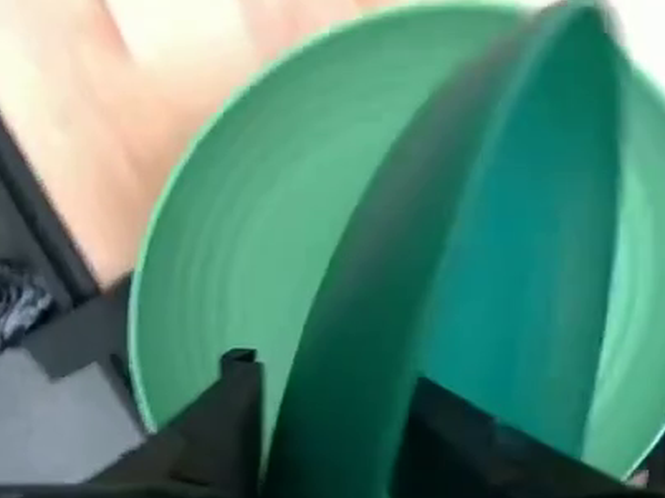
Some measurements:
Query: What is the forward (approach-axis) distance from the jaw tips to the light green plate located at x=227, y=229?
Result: 4.7 inches
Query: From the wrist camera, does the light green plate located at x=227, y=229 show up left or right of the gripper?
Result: Left
